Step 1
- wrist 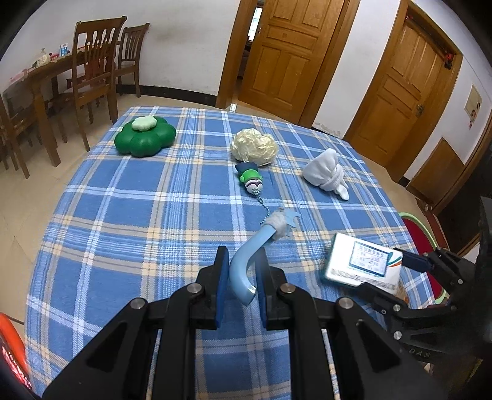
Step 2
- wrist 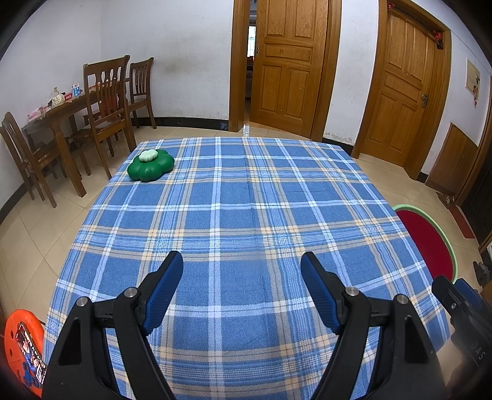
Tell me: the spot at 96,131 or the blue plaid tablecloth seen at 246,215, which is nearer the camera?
the blue plaid tablecloth seen at 246,215

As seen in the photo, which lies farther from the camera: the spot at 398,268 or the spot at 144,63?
the spot at 144,63

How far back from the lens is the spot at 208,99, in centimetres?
approx. 177 cm

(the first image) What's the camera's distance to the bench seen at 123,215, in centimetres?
approx. 17 cm

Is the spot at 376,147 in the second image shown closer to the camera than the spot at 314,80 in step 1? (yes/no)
no

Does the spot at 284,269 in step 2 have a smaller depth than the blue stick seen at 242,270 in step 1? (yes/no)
no

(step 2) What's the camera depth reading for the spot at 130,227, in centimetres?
approx. 24 cm

